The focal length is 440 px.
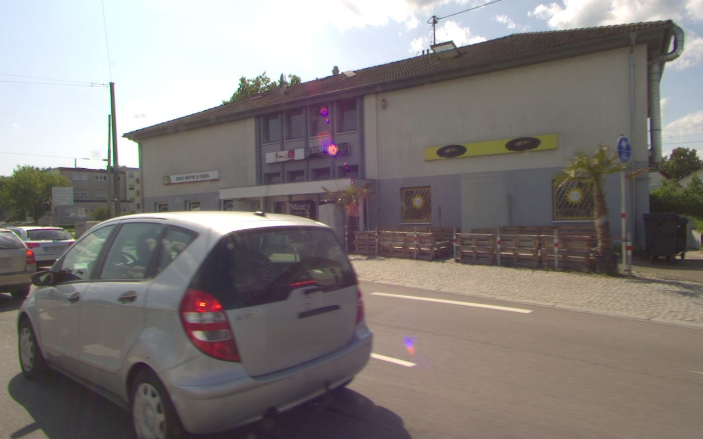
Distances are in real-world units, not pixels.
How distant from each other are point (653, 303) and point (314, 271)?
6.52 meters

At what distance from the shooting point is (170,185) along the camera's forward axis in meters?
27.0

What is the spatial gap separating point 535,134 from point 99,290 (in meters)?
15.3

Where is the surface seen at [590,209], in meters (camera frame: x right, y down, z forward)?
(8.24, -0.33, 14.78)

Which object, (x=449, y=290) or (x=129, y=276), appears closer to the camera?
(x=129, y=276)

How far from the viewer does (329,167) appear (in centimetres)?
2059

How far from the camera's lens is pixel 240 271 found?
267 cm

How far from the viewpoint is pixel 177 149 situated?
2657 centimetres

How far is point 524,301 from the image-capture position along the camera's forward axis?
8095 millimetres

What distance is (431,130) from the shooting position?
1765 centimetres

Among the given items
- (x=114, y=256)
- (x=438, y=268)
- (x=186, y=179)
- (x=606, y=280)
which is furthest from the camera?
(x=186, y=179)

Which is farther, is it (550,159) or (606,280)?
(550,159)

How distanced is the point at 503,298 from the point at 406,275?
3.27 m

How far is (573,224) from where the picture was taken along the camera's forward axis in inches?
586

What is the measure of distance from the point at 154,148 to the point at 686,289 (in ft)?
91.2

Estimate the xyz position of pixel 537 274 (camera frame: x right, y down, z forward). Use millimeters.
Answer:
(4509, 1276, 10415)

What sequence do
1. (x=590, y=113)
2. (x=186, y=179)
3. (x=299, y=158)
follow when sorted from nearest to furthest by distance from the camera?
(x=590, y=113)
(x=299, y=158)
(x=186, y=179)

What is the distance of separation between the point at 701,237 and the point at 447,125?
2450 cm

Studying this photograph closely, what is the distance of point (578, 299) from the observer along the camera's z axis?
7.93 m

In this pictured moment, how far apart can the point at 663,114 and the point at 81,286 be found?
1653cm

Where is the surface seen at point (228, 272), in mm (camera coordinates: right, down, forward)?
(-719, 298, 2561)

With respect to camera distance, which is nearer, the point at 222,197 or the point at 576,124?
the point at 576,124

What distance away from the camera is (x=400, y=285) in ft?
33.9
